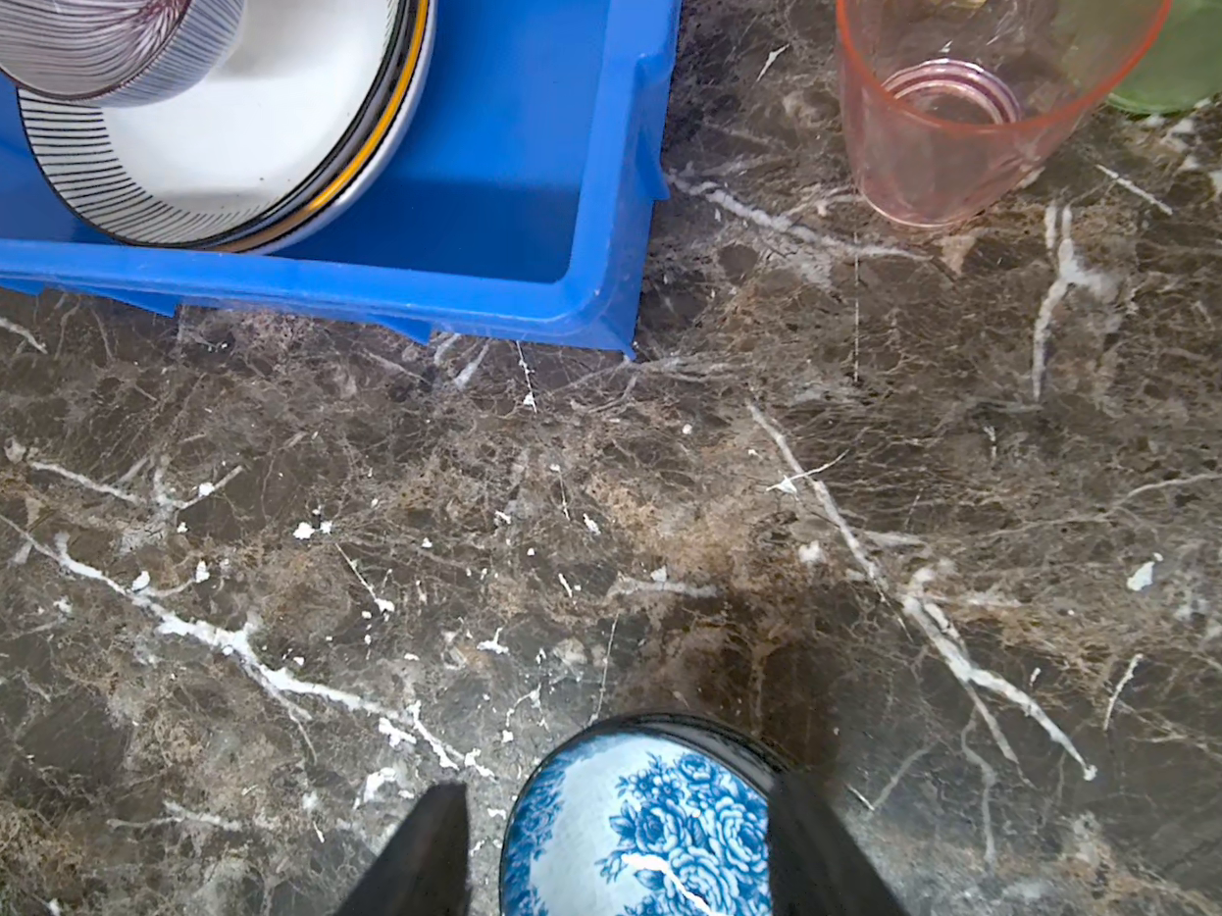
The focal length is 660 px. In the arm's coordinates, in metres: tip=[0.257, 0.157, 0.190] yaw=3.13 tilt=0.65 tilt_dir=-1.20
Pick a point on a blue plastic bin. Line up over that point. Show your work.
Blue plastic bin: pixel (492, 238)
Where the gripper would land: (735, 633)
Error right in the picture ≈ -0.106 m
Error up in the picture ≈ 0.164 m
Picture right, in the arm's axes = (cos(yaw), sin(yaw)) = (cos(3.13), sin(3.13)) = (-1.000, 0.012)
Picture up, in the arm's axes = (-sin(yaw), cos(yaw)) = (-0.012, -1.000)
Move = error right × picture right + error up × picture up = -0.106 × (-1.000, 0.012) + 0.164 × (-0.012, -1.000) = (0.104, -0.165) m
New position = tip + move = (0.257, 0.157) + (0.104, -0.165) = (0.361, -0.008) m
Distance to move = √(0.104² + (-0.165)²) = 0.195 m
Lined up before the move (within 0.02 m)? 0.195 ≥ 0.02, so no
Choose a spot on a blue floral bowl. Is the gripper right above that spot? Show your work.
Blue floral bowl: pixel (636, 847)
Where the gripper would land: (735, 633)
Error right in the picture ≈ -0.035 m
Error up in the picture ≈ -0.068 m
Picture right, in the arm's axes = (cos(yaw), sin(yaw)) = (cos(3.13), sin(3.13)) = (-1.000, 0.012)
Picture up, in the arm's axes = (-sin(yaw), cos(yaw)) = (-0.012, -1.000)
Move = error right × picture right + error up × picture up = -0.035 × (-1.000, 0.012) + (-0.068) × (-0.012, -1.000) = (0.036, 0.068) m
New position = tip + move = (0.257, 0.157) + (0.036, 0.068) = (0.293, 0.225) m
Distance to move = √(0.036² + 0.068²) = 0.077 m
Lined up (within 0.02 m)? 0.077 ≥ 0.02, so no
